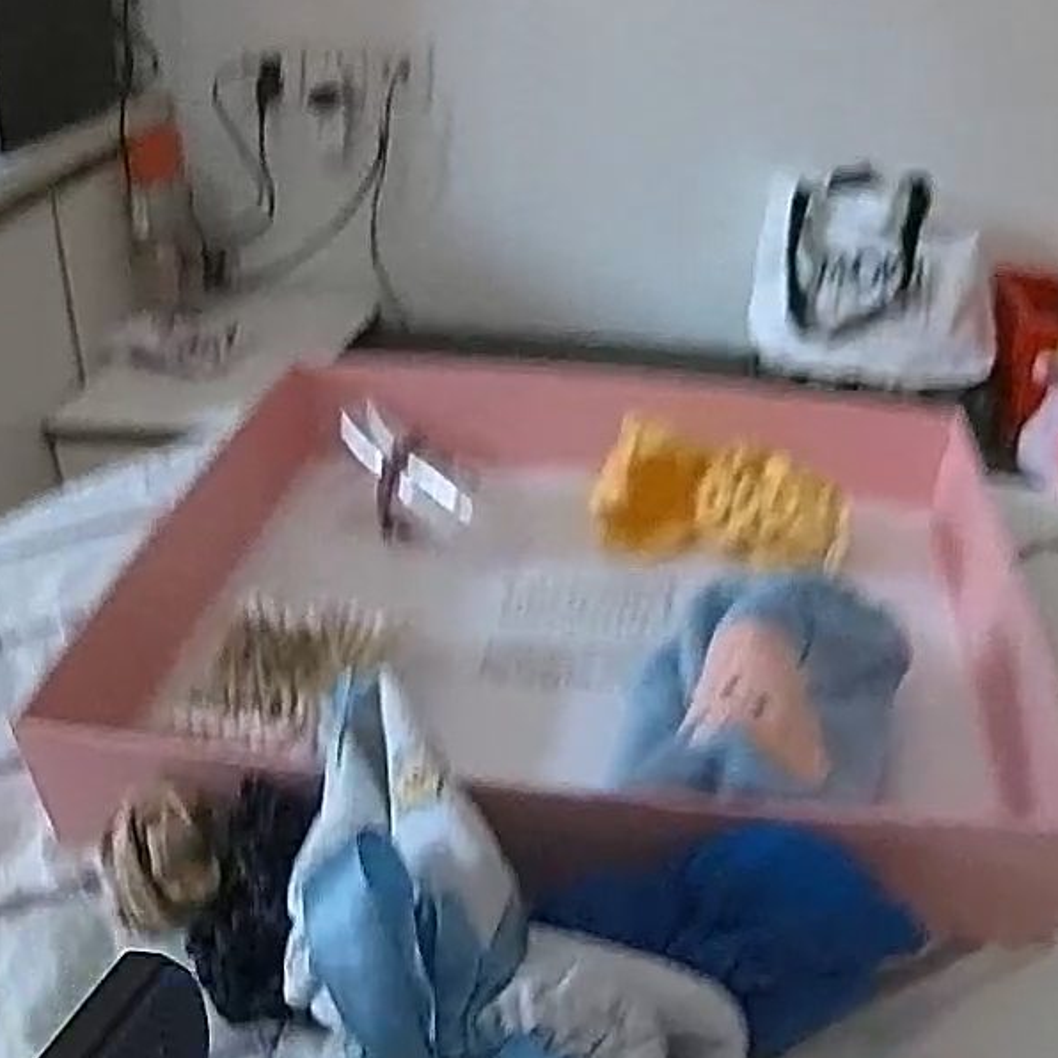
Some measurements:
**If a printed copy of the photo were rotated by 180 degrees once, where would the blue doll hat be, right or left?**
Left.

**Suppose the lens faces south horizontally: is the blue doll hat more to the east or west of the image centre?**
West.

